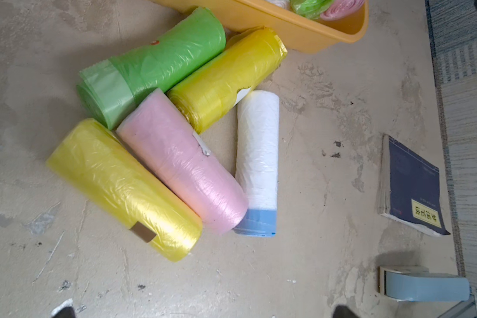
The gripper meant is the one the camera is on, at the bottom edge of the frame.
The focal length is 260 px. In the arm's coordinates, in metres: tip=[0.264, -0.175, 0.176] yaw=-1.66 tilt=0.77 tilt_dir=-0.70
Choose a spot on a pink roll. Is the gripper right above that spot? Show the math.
Pink roll: pixel (162, 139)
Spot straight below the gripper: (120, 252)
Error right in the picture: about 0.020 m
Error up in the picture: about 0.088 m
Picture right, in the arm's axes = (cos(yaw), sin(yaw)) = (cos(-1.66), sin(-1.66)) = (-0.089, -0.996)
Picture up, in the arm's axes = (-sin(yaw), cos(yaw)) = (0.996, -0.089)
Move = error right * picture right + error up * picture up = 0.020 * (-0.089, -0.996) + 0.088 * (0.996, -0.089) = (0.086, -0.028) m
Target = tip + move = (0.264, -0.175) + (0.086, -0.028) = (0.350, -0.203) m
Distance to move = sqrt(0.086^2 + (-0.028)^2) = 0.090 m
Lined up (within 0.02 m)? 0.090 >= 0.02, so no
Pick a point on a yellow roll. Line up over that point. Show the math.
Yellow roll: pixel (89, 160)
Spot straight below the gripper: (120, 252)
Error right in the picture: about -0.031 m
Error up in the picture: about 0.069 m
Picture right, in the arm's axes = (cos(yaw), sin(yaw)) = (cos(-1.66), sin(-1.66)) = (-0.089, -0.996)
Picture up, in the arm's axes = (-sin(yaw), cos(yaw)) = (0.996, -0.089)
Move = error right * picture right + error up * picture up = -0.031 * (-0.089, -0.996) + 0.069 * (0.996, -0.089) = (0.071, 0.025) m
Target = tip + move = (0.264, -0.175) + (0.071, 0.025) = (0.335, -0.150) m
Distance to move = sqrt(0.071^2 + 0.025^2) = 0.075 m
Lined up before the move (within 0.02 m)? 0.075 >= 0.02, so no
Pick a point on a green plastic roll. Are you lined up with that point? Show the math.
Green plastic roll: pixel (118, 82)
Spot straight below the gripper: (120, 252)
Error right in the picture: about -0.015 m
Error up in the picture: about 0.129 m
Picture right, in the arm's axes = (cos(yaw), sin(yaw)) = (cos(-1.66), sin(-1.66)) = (-0.089, -0.996)
Picture up, in the arm's axes = (-sin(yaw), cos(yaw)) = (0.996, -0.089)
Move = error right * picture right + error up * picture up = -0.015 * (-0.089, -0.996) + 0.129 * (0.996, -0.089) = (0.130, 0.003) m
Target = tip + move = (0.264, -0.175) + (0.130, 0.003) = (0.394, -0.172) m
Distance to move = sqrt(0.130^2 + 0.003^2) = 0.130 m
Lined up (within 0.02 m)? 0.130 >= 0.02, so no
